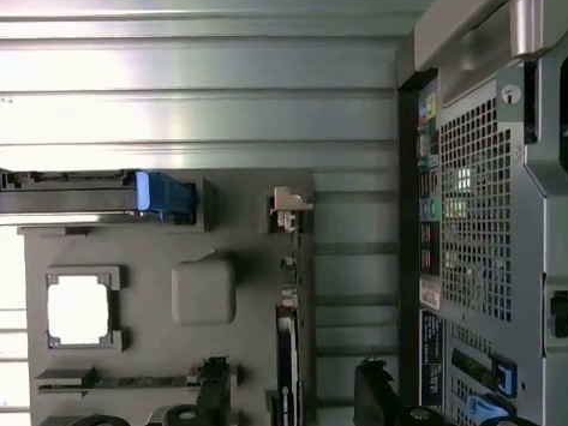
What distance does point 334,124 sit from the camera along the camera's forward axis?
36.5 cm

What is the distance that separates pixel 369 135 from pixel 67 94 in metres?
0.233

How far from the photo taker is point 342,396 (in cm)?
36.1

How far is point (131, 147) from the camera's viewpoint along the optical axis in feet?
1.182

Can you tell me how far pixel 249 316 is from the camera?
1.165 ft

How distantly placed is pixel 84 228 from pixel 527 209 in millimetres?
284

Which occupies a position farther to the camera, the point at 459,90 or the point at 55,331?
the point at 55,331

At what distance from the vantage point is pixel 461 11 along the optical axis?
9.71 inches

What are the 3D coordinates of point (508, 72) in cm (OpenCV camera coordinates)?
(10.0, -6.2, 21.6)

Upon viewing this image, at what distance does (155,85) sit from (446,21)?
0.689 feet

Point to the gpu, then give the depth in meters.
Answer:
[290, 377], 0.279 meters

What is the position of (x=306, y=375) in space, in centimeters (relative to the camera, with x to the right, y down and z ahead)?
(1.8, 12.4, 35.7)

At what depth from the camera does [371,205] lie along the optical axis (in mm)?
365

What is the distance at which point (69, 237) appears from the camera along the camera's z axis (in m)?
0.347

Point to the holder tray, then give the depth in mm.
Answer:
(199, 207), 317 mm

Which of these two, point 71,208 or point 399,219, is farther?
point 399,219

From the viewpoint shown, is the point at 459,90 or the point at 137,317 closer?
the point at 459,90

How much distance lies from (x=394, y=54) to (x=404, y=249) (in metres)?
0.148

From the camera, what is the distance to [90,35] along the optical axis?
0.362 m
